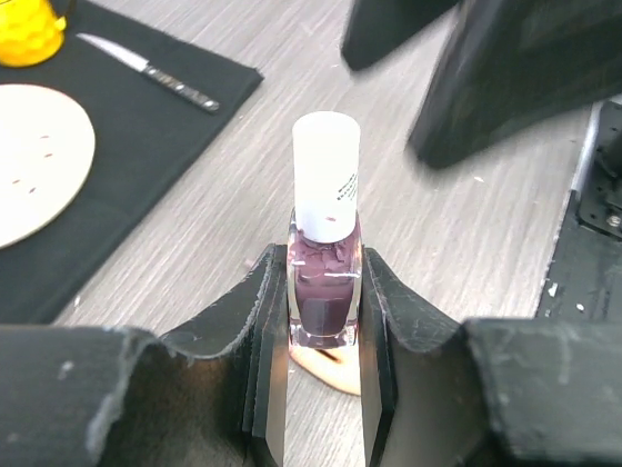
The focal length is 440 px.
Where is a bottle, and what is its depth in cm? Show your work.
Location: (325, 236)
Edge pixels: (289, 229), (359, 229)
Apparent size = 359 − 289 = 70 px
True size ≈ 1.9 cm
Depth = focal length × true size ÷ apparent size = 440 × 1.9 ÷ 70 = 11.9 cm
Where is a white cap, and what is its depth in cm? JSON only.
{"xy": [325, 136], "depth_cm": 9.6}
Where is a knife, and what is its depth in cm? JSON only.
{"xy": [123, 55], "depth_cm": 53.4}
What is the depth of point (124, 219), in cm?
41.9
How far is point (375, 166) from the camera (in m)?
0.484
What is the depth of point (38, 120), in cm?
46.8
